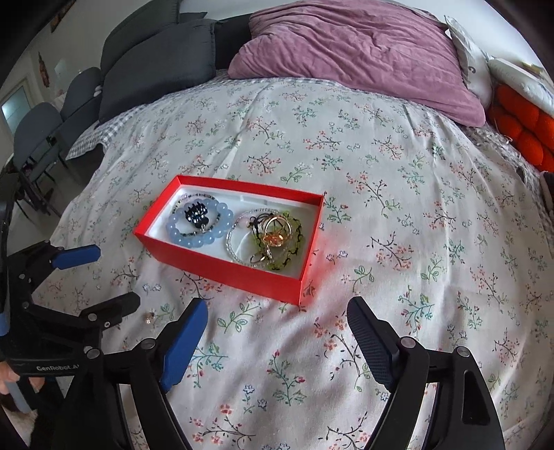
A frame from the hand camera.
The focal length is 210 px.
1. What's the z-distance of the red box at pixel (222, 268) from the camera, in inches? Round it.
7 in
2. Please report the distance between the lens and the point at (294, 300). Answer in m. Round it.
0.19 m
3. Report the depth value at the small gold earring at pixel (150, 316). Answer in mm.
197 mm
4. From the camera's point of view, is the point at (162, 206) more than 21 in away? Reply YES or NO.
NO
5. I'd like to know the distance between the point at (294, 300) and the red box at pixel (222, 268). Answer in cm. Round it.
7 cm
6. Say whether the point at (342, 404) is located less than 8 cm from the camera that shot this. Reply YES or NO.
NO
